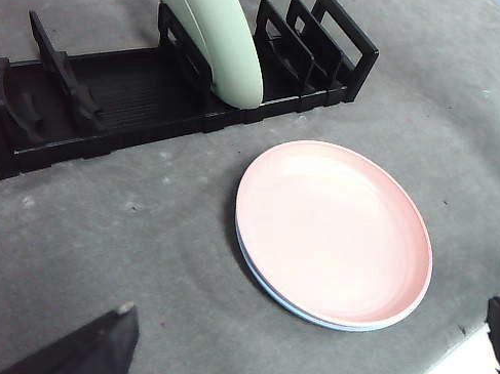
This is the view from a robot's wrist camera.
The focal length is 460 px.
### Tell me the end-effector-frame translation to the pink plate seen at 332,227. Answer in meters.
0.018 m to the right, 0.117 m down, 0.325 m forward

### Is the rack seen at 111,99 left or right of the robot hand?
Left

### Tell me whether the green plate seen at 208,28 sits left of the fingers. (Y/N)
Y

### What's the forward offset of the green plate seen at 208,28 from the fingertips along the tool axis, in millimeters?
298 mm

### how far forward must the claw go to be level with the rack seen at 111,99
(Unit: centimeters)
36.8 cm

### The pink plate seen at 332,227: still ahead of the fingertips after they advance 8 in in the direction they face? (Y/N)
Y

